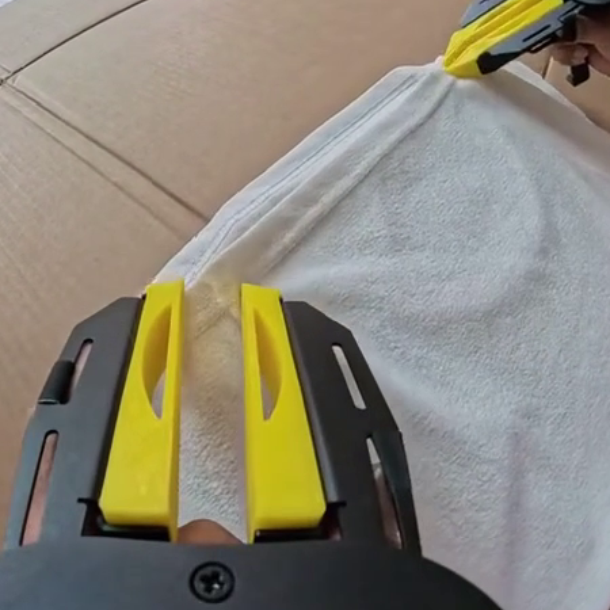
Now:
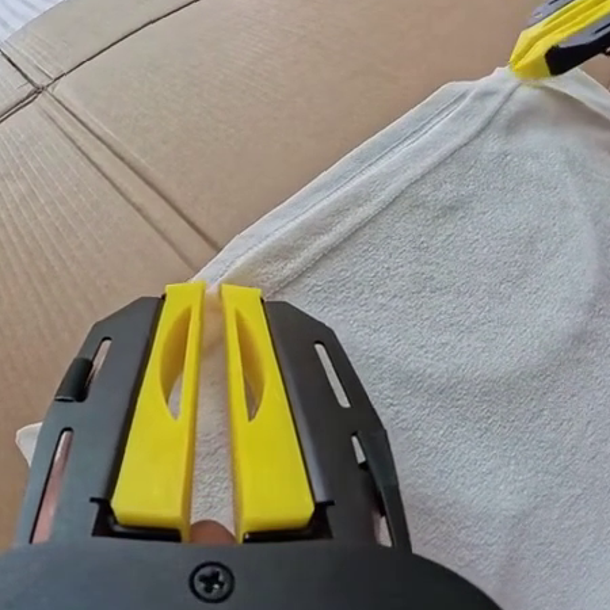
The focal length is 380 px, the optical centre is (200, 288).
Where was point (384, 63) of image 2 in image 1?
[336, 52]
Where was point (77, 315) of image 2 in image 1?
[69, 290]
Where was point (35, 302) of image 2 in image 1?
[21, 283]
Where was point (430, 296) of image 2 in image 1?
[403, 246]
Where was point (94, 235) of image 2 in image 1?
[76, 213]
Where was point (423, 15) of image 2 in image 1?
[368, 11]
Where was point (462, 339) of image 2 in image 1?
[437, 281]
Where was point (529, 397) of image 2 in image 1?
[500, 327]
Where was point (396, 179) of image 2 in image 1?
[361, 150]
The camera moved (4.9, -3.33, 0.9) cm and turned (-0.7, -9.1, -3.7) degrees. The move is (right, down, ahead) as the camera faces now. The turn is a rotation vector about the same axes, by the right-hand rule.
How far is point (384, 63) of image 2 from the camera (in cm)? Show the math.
Same point in image 1: (336, 52)
Lens distortion: too large to triangulate
Depth ≈ 43.3 cm
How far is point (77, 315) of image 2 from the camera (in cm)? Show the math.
Same point in image 1: (69, 290)
Lens distortion: small
With the camera's turn undone = (69, 290) rotated by (0.7, 9.1, 3.7) degrees = (134, 279)
Shift in x = 134 - 77 = 57 px
Pixels from centre = 134 - 200 = -66 px
Depth = (focal length * move right - pixels from centre * move ahead) / shift = (380 * 4.9 - (-66) * 0.9) / 57 = (1862 - (-59.4)) / 57 = 1921.4 / 57 = 33.7 cm
